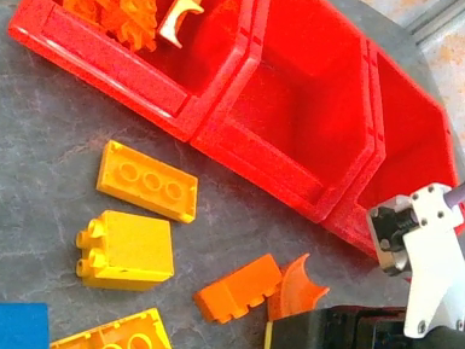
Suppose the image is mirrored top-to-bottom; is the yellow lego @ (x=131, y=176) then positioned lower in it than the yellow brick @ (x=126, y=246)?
yes
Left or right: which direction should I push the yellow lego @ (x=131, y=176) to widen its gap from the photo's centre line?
left
